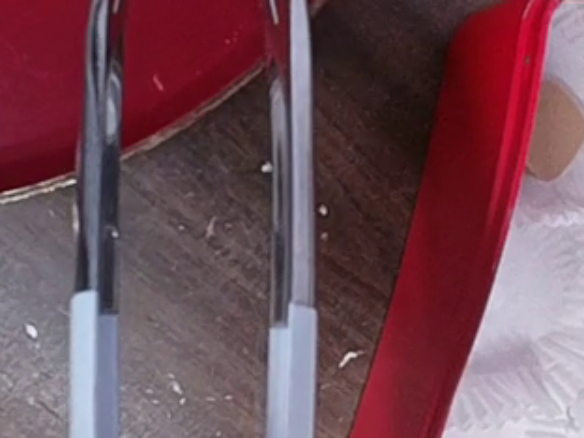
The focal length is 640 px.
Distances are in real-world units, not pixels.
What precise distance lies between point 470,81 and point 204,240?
9.1 centimetres

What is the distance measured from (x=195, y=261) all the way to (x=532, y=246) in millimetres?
107

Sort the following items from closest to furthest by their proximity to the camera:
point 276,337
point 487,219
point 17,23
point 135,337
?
1. point 276,337
2. point 487,219
3. point 17,23
4. point 135,337

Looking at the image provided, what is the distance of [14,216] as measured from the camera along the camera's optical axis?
18.2 cm

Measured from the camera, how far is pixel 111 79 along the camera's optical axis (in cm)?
8.6

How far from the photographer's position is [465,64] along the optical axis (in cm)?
17.6

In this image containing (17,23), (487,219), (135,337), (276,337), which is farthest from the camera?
(135,337)

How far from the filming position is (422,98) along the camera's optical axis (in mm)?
196

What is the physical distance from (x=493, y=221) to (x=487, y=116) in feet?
0.09

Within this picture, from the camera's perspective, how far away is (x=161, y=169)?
0.19 m

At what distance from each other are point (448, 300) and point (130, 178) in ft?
0.32

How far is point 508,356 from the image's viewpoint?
0.21 metres

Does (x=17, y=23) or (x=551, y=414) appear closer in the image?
(x=17, y=23)

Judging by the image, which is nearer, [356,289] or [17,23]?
[17,23]

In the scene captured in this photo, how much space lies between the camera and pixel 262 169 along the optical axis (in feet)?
0.63

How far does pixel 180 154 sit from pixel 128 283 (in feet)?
0.14

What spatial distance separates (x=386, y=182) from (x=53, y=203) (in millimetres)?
103

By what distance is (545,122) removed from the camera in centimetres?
19.0

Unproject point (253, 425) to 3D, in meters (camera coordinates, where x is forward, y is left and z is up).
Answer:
(0.203, 0.011, -0.068)

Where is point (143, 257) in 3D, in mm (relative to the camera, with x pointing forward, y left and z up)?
(190, 45, -12)

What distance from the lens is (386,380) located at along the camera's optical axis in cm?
18.8

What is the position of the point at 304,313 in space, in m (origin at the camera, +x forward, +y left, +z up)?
(0.082, -0.002, -0.012)

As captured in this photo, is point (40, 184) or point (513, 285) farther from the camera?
point (513, 285)
